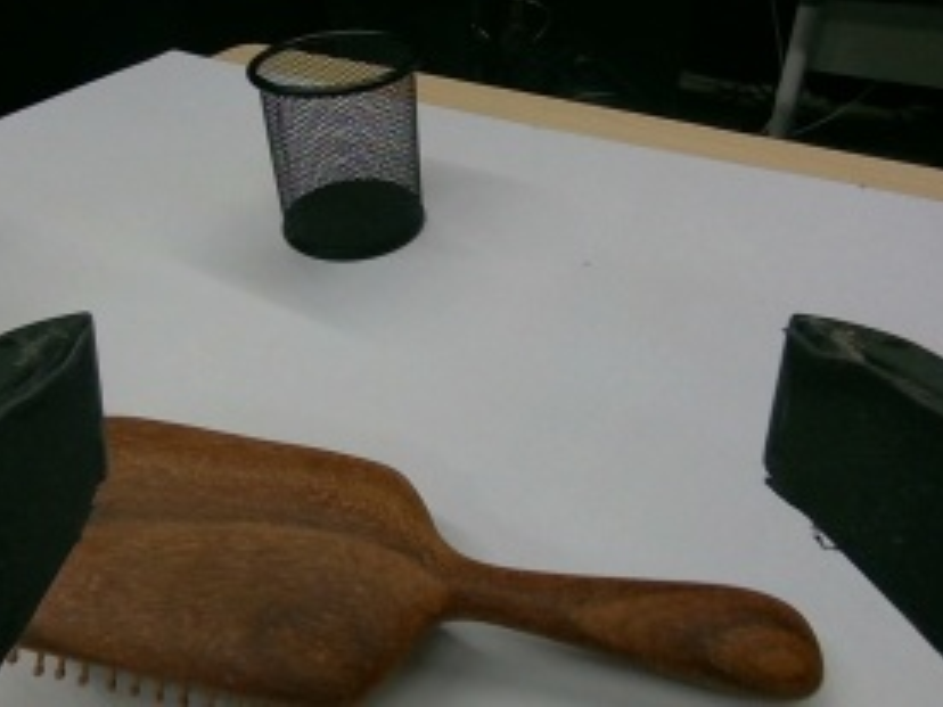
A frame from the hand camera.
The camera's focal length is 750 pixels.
To turn away from the wooden hairbrush, should the wrist camera pan right or left?
Answer:
Right
If this photo were rotated 180 degrees, which would then sit nearer the top edge, the wooden hairbrush or the cup?
Answer:
The wooden hairbrush
Were the two exactly the same model, which would appear bigger in this gripper's view, the wooden hairbrush or the cup?
Answer:
The wooden hairbrush
In a re-render with exponential distance fog, which would show weaker contrast, the cup or the wooden hairbrush?
Answer:
The cup
